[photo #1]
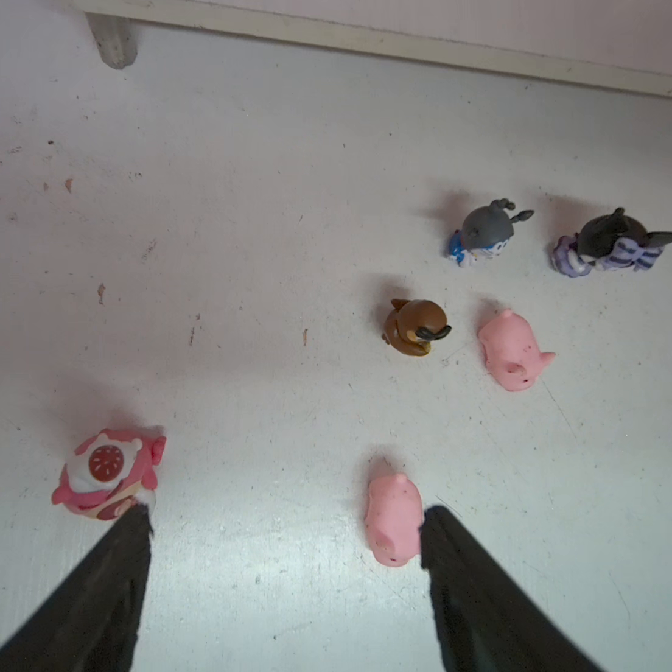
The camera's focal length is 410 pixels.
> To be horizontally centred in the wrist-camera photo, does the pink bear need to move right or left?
right
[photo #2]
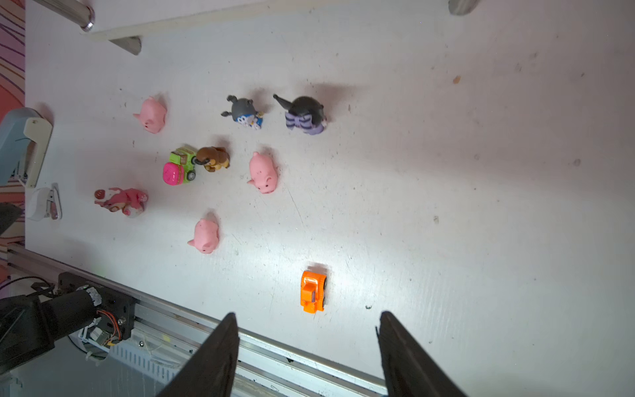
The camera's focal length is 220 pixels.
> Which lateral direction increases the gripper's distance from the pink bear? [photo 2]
right
